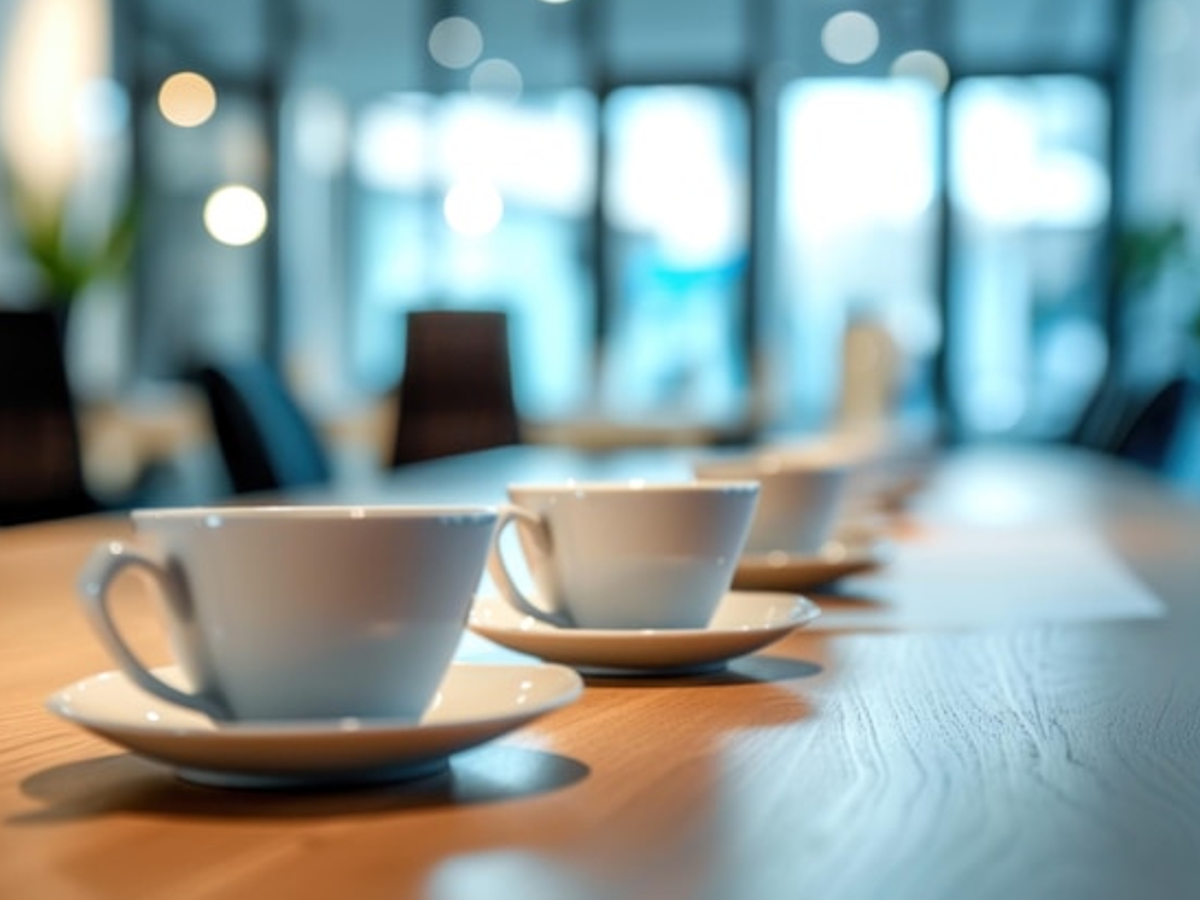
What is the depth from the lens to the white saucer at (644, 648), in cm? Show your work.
Opposite edges: (468, 624), (809, 622)
True size across the line of sight ≈ 12.1 cm
Apparent size = √((809 - 468)² + (624 - 622)²) = 341 px
Focal length ≈ 2840 px
Depth = focal length × true size / apparent size = 2840 × 12.1 / 341 = 100.8 cm
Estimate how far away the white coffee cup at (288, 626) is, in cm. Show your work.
Opposite edges: (78, 582), (480, 582)
True size across the line of sight ≈ 11.4 cm
Apparent size = 480 - 78 = 402 px
Depth = focal length × true size / apparent size = 2840 × 11.4 / 402 = 80.5 cm
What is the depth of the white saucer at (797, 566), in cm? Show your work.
Opposite edges: (732, 580), (879, 556)
True size across the line of sight ≈ 7.3 cm
Apparent size = √((879 - 732)² + (580 - 556)²) = 149 px
Depth = focal length × true size / apparent size = 2840 × 7.3 / 149 = 139.1 cm
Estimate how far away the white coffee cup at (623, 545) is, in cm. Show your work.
Opposite edges: (489, 550), (742, 550)
True size across the line of sight ≈ 9.2 cm
Apparent size = 742 - 489 = 253 px
Depth = focal length × true size / apparent size = 2840 × 9.2 / 253 = 103.3 cm
